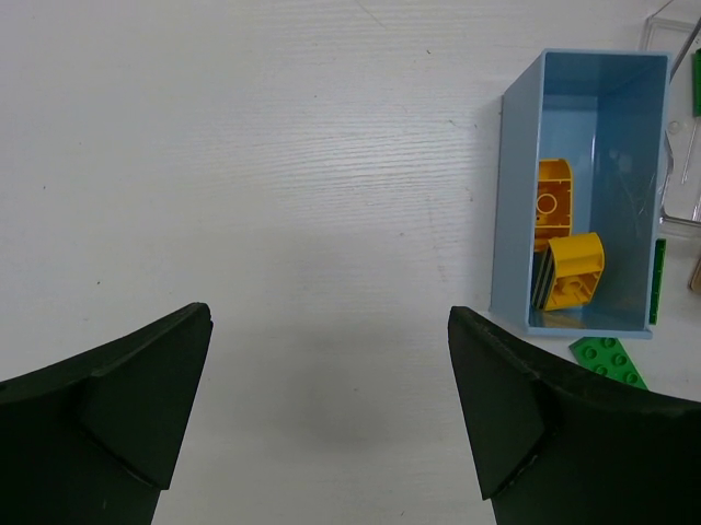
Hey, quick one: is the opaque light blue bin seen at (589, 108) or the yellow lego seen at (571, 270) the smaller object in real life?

yellow lego

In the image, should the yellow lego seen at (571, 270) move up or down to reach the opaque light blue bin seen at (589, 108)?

up

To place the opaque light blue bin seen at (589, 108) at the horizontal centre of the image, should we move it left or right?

left

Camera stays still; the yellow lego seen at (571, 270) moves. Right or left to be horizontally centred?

left

